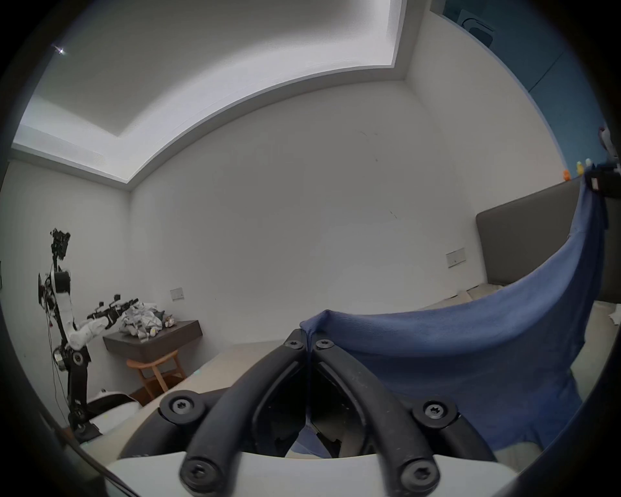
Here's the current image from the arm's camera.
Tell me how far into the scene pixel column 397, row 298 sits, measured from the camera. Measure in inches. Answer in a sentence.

The distance from the camera to pixel column 397, row 298 is 41.5 inches.

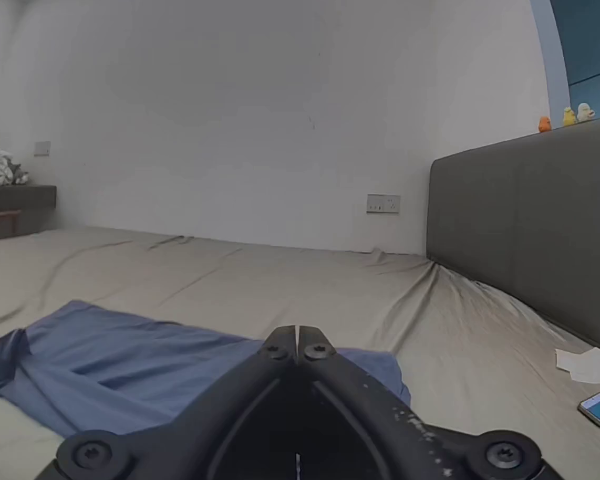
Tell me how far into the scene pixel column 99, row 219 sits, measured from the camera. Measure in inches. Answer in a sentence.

The distance from the camera to pixel column 99, row 219 is 59.5 inches.

